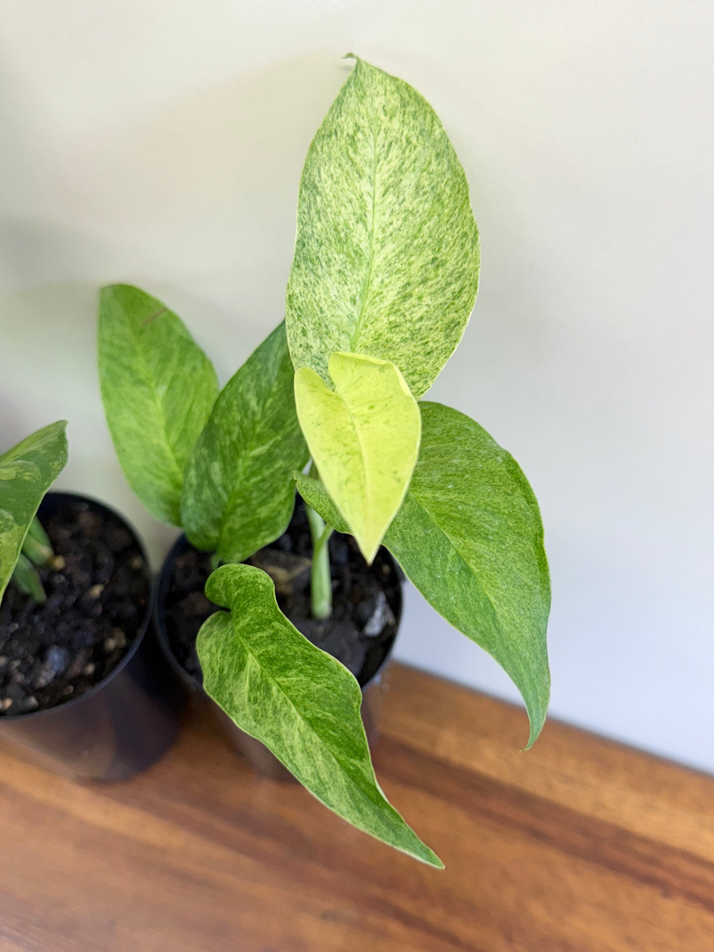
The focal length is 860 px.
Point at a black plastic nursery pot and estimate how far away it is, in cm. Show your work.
Pixel: (291, 580)
Endpoints: (154, 622), (400, 618)
Size in pixels = √((400 − 154)² + (622 − 618)²) = 246 px
Physical size ≈ 13.4 cm
Depth = focal length × physical size ÷ size in pixels = 860 × 13.4 ÷ 246 = 46.8 cm
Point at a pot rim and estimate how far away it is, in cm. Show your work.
Pixel: (172, 657)
Endpoints: (151, 613), (397, 628)
Size in pixels = √((397 − 151)² + (628 − 613)²) = 246 px
Physical size ≈ 12.9 cm
Depth = focal length × physical size ÷ size in pixels = 860 × 12.9 ÷ 246 = 45.1 cm
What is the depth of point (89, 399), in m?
0.51
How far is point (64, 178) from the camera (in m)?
0.39
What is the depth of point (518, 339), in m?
0.39
